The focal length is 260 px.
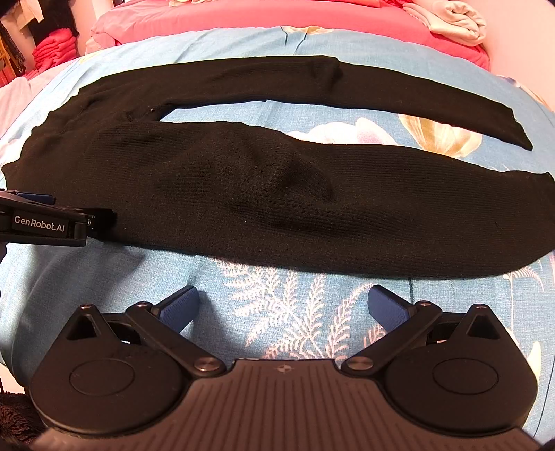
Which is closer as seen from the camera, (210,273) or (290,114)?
(210,273)

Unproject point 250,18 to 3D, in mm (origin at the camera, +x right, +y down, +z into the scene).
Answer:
(-117, -734, 705)

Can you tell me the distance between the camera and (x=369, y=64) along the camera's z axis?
1.048 ft

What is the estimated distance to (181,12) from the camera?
0.701 meters

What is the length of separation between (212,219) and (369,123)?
7.15 inches

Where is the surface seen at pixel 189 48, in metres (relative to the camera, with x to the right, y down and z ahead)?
(-0.178, -0.337, 0.389)

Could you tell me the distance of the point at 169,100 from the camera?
0.271 m

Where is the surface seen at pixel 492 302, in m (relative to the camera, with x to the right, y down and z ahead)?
(0.163, 0.060, 0.147)

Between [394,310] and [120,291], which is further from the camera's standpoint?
[120,291]

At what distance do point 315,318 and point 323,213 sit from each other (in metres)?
0.065

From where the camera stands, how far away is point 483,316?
6.9 centimetres

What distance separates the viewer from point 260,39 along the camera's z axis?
15.19 inches

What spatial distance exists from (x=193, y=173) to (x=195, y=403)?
0.529ft

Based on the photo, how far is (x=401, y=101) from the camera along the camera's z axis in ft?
0.842

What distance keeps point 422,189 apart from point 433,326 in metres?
0.135

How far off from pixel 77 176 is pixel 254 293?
22.4 centimetres

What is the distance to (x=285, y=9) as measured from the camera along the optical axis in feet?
2.208

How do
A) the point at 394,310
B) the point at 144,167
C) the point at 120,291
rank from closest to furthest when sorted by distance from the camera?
the point at 394,310 < the point at 120,291 < the point at 144,167

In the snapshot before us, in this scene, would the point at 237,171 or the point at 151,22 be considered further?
the point at 151,22

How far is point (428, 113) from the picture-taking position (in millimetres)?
249

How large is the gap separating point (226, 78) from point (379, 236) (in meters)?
0.276

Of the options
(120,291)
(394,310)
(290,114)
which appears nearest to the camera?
(394,310)

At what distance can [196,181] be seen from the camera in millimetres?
176
